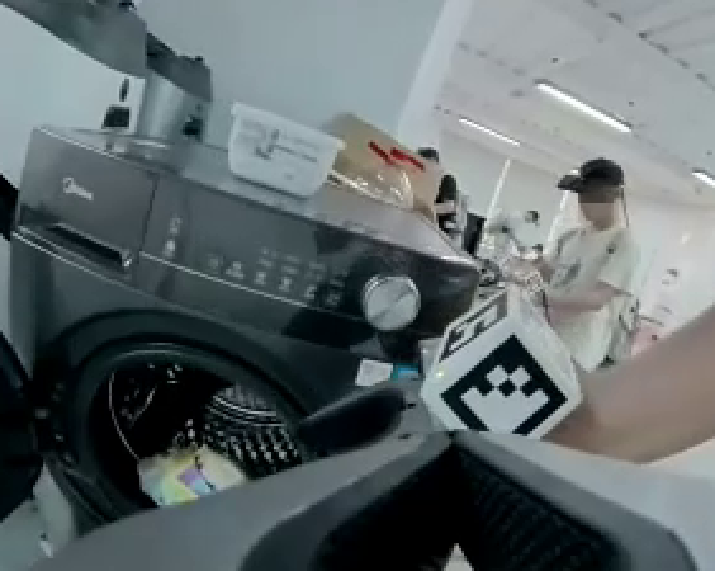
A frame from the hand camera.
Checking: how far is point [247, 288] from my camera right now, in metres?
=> 0.429 metres
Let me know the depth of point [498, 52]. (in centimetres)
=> 290.1 centimetres
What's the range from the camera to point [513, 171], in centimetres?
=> 476.6 centimetres
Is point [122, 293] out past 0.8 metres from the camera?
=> no
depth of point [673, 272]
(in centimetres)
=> 422.0 centimetres
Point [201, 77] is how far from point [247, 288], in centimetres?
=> 126.2 centimetres
